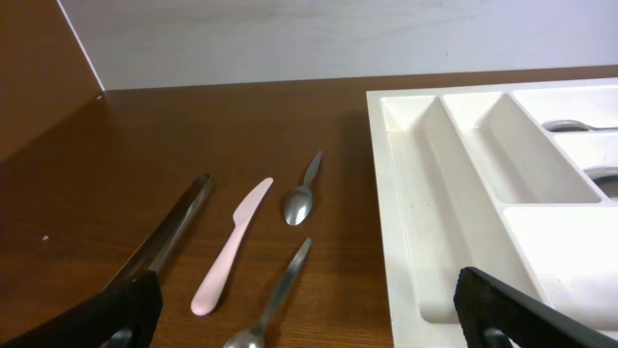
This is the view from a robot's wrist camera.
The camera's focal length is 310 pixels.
Prompt: Quick one: depth of pixel (25, 91)?
Response: 19.9 in

Prompt: How far does the camera sit from pixel (304, 279)?
Response: 10.6 in

Prompt: Let me check the distance from pixel (25, 91) to pixel (592, 140).
Response: 30.7 in

Prompt: Measured from the camera, is pixel (592, 140) farther than pixel (88, 28)? Write 1 for yes and 0 for no.
Response: 0

Prompt: So how far away from us is pixel (348, 307) in this picture?
Response: 9.6 in

Prompt: Say which is more distant from the camera: pixel (483, 267) or pixel (83, 272).
Response: Pixel (83, 272)

Prompt: Say how far pixel (88, 28) is from pixel (483, 267).
Response: 29.1 in

